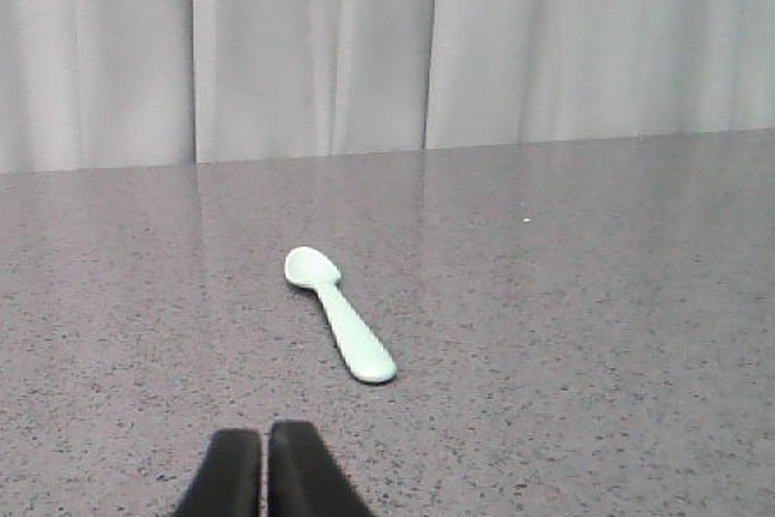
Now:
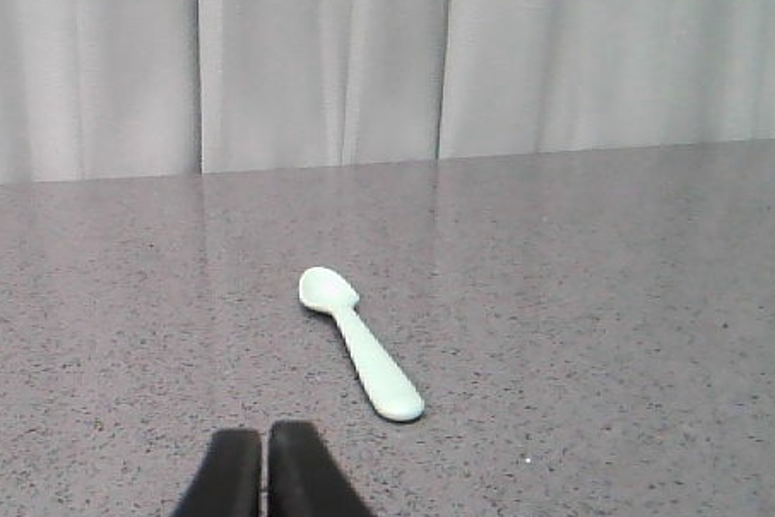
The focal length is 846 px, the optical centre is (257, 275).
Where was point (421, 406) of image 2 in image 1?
[394, 370]
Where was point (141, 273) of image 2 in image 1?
[136, 254]
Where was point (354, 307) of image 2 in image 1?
[337, 283]
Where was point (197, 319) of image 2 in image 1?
[189, 295]
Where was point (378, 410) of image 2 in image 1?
[354, 373]
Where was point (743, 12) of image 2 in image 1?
[719, 8]
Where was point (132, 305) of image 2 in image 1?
[128, 283]
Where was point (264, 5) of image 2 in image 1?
[256, 1]
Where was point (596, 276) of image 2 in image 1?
[566, 256]
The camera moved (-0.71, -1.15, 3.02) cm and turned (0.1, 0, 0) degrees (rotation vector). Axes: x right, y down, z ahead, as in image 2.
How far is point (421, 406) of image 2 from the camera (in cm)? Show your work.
In image 1: (394, 370)
Lens distortion: small
Corrected for the turn = (394, 370) rotated by (-0.1, 0, 0) degrees = (394, 371)
Parallax in y = 371 − 406 = -35 px
Pixels from centre = 371 − 275 = 96 px
Depth = (focal length × move down − pixels from centre × move ahead) / parallax = (846 × (-1.15) − 96 × 3.02) / (-35) = (-972.9 − 289.92) / (-35) = -1262.82 / (-35) = 36.1 cm
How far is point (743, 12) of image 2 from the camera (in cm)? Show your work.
In image 1: (719, 8)
Lens distortion: small
Corrected for the turn = (719, 8) rotated by (-0.1, 0, 0) degrees = (719, 10)
Parallax in x = 719 − 743 = -24 px
Pixels from centre = 719 − 257 = 462 px
Depth = (focal length × move right − pixels from centre × move ahead) / parallax = (846 × (-0.71) − 462 × 3.02) / (-24) = (-600.66 − 1395.24) / (-24) = -1995.9 / (-24) = 83.2 cm
